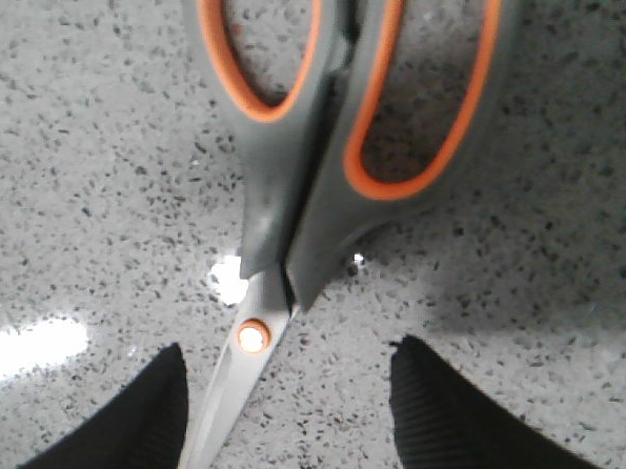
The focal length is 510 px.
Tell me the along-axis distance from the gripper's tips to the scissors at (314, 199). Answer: about 2.7 cm
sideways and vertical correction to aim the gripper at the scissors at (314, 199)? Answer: right by 0.5 cm, up by 3.5 cm
